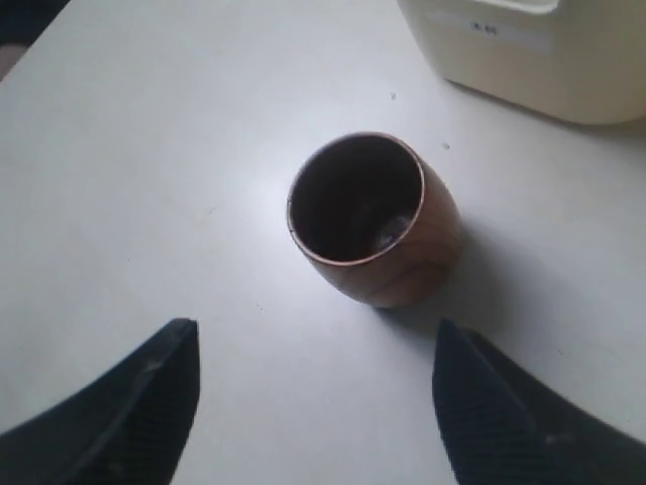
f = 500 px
In reality, the wooden cup @ [373, 217] is 8.5 cm wide.
The scene depth at the wooden cup @ [373, 217] is 28.2 cm.
